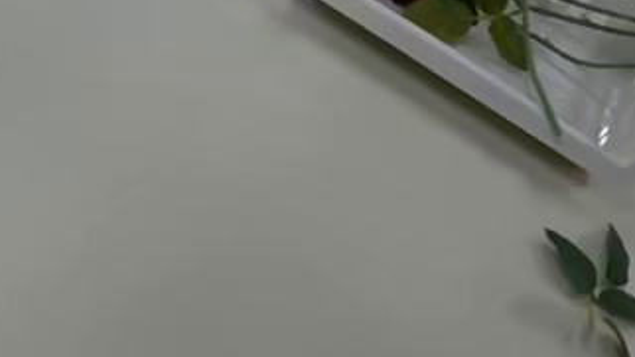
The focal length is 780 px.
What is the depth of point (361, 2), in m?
0.632
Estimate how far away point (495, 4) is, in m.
0.677
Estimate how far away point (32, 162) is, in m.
0.467
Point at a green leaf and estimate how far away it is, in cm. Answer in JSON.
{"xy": [580, 275], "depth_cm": 58.8}
